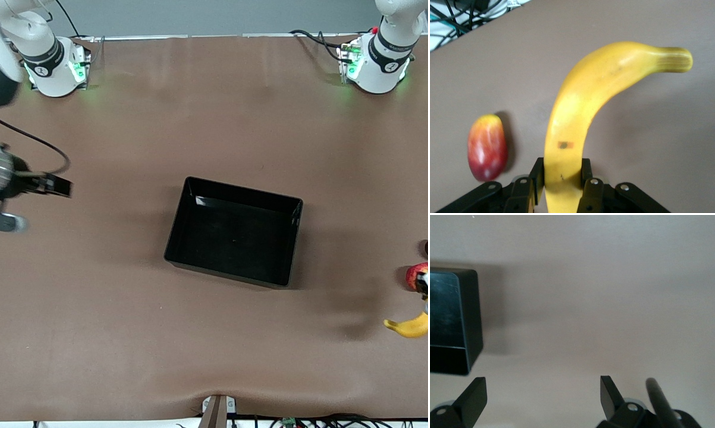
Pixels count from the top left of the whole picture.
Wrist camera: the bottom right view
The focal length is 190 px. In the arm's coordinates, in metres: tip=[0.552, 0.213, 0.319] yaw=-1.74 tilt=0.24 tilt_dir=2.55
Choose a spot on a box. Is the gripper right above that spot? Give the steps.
Box: pixel (472, 313)
Going straight down, the gripper lands at: (563, 290)
Offset right in the image ≈ -0.207 m
Offset up in the image ≈ -0.045 m
Image right, in the arm's axes = (cos(yaw), sin(yaw)) = (cos(-1.74), sin(-1.74)) = (-0.168, -0.986)
Image up, in the arm's axes = (-sin(yaw), cos(yaw)) = (0.986, -0.168)
Move = offset right × image right + offset up × image up = -0.207 × (-0.168, -0.986) + (-0.045) × (0.986, -0.168) = (-0.010, 0.212) m
Target = tip + move = (0.552, 0.213) + (-0.010, 0.212) = (0.542, 0.425) m
Length of the move = √((-0.010)² + 0.212²) = 0.212 m
Lined up (within 0.02 m)? 0.212 ≥ 0.02, so no
